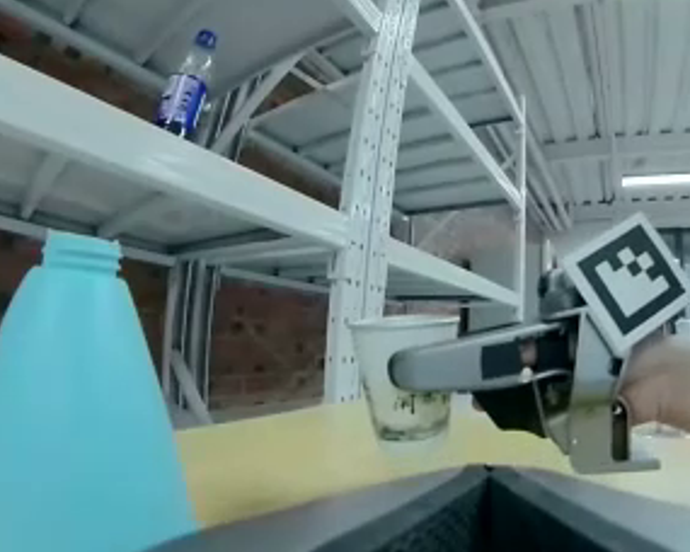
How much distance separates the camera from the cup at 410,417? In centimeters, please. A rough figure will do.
22 cm.
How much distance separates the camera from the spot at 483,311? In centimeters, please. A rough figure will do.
225 cm.
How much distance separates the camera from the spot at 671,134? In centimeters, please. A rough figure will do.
236 cm.
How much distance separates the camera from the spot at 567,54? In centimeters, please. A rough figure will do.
202 cm.
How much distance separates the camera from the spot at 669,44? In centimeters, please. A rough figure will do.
155 cm.
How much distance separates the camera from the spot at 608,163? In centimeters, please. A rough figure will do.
308 cm.
